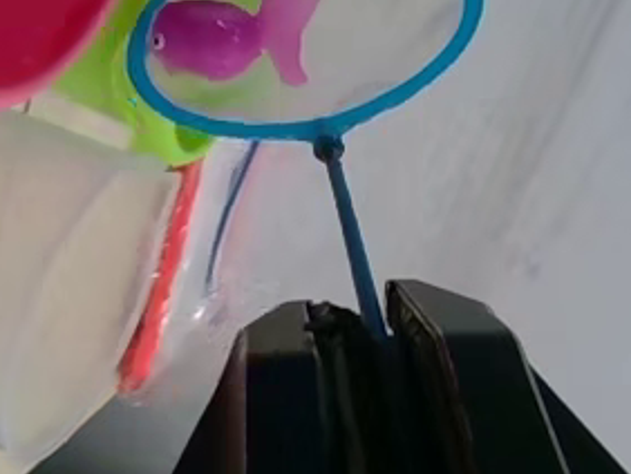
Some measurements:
**What's the range from the camera to point x=336, y=7? A rough figure will do.**
20 cm

**What's the distance from my viewpoint to point x=34, y=48? A rough figure will do.**
20 cm

**What's farther from the viewpoint: point x=477, y=242 or point x=195, y=97?**
point x=477, y=242

**What is the depth value of point x=455, y=135? A rough figure will do.**
76 cm

**In this photo, does point x=623, y=81 lie less than 100 cm from the point the shot was taken from? Yes or no?**
yes

**Let me check the distance from point x=623, y=81 to point x=336, y=7. A rough figure will do.**
55 cm

